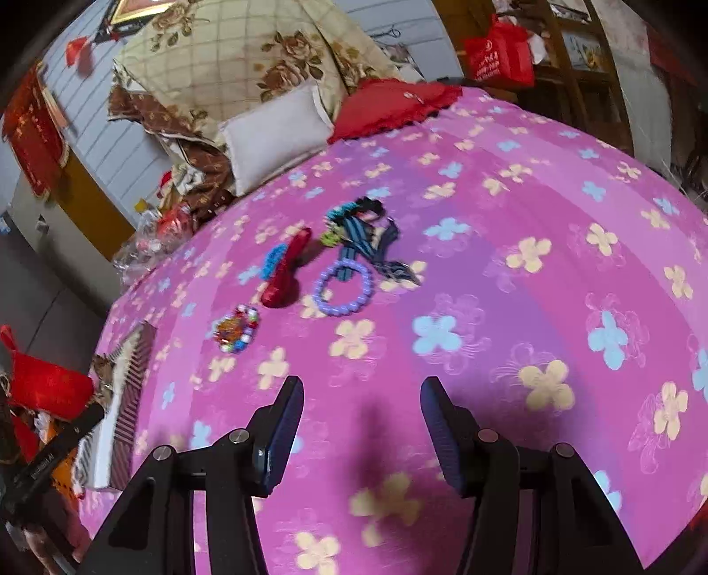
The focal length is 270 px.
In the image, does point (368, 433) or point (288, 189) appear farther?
point (288, 189)

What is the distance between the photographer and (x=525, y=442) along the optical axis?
0.412ft

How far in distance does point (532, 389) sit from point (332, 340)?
0.547 feet

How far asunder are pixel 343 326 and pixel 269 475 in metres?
0.182

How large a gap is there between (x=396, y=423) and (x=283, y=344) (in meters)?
0.141

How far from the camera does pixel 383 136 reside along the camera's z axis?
546 millimetres

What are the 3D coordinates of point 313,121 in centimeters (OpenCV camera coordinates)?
(-15.2, -66.8, 77.1)

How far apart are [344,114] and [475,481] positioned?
905 millimetres

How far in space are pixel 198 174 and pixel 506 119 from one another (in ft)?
3.403

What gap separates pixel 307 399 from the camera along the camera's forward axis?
212mm

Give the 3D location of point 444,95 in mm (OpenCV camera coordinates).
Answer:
(228, -562, 507)

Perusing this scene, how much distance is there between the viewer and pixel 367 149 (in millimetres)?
520

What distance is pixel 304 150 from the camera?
0.787 metres

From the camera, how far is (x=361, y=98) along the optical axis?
0.637 m

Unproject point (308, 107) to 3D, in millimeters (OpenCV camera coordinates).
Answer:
(-177, -753, 778)

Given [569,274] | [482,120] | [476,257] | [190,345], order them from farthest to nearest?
1. [482,120]
2. [190,345]
3. [476,257]
4. [569,274]

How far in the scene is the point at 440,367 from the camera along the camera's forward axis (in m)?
0.182

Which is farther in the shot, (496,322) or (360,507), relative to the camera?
(496,322)

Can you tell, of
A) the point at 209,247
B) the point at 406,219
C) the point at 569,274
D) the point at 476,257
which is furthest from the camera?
the point at 209,247

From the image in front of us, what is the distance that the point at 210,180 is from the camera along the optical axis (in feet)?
2.698

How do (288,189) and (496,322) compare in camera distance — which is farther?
(288,189)

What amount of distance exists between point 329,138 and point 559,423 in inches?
36.15

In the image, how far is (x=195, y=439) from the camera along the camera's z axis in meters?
0.234
